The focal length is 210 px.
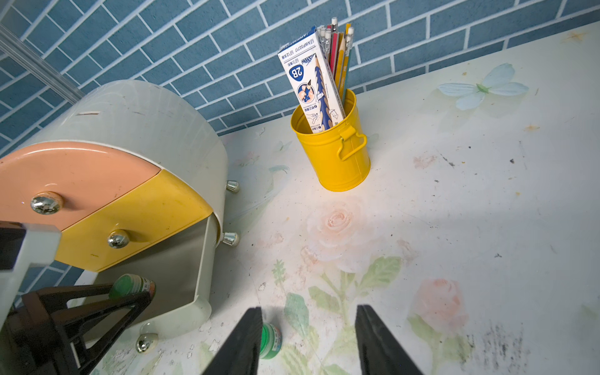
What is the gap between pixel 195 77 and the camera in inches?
21.23

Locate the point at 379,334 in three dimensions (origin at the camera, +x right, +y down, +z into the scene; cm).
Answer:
(2.7, 4.5, 7.4)

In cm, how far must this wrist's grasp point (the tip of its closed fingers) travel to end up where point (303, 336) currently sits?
19.0

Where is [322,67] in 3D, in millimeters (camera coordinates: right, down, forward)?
(23, -137, 244)

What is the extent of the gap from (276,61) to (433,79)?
0.333 m

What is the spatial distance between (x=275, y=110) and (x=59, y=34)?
0.529 meters

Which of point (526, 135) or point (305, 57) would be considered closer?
point (305, 57)

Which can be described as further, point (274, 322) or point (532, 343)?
point (274, 322)

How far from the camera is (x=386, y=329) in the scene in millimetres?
77

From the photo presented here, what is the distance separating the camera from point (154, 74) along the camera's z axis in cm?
55.2

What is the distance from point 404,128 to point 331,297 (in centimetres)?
29.0

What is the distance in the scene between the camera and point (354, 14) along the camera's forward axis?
0.392m

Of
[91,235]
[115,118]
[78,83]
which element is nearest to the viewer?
[115,118]

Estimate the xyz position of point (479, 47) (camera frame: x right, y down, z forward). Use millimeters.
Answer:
(325, -253, 386)

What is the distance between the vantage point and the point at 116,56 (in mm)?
526

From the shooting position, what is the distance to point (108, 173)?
8.97 inches

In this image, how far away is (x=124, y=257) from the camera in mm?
317

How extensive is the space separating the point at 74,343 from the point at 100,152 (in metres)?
0.166

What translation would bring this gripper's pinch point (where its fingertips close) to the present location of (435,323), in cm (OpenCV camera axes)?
(13.2, 7.0, 11.5)

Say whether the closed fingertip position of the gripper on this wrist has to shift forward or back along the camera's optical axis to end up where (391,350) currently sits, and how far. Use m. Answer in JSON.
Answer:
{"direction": "back", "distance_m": 0.028}

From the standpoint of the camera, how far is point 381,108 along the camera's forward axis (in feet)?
1.393

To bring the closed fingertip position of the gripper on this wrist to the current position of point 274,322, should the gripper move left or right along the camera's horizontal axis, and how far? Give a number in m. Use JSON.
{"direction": "left", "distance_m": 0.038}

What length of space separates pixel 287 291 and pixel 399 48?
1.528ft

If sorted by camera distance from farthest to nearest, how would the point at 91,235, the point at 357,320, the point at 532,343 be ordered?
the point at 91,235
the point at 532,343
the point at 357,320

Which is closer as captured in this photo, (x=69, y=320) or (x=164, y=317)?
(x=69, y=320)

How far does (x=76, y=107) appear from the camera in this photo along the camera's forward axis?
0.254 m

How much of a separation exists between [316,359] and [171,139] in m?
0.306
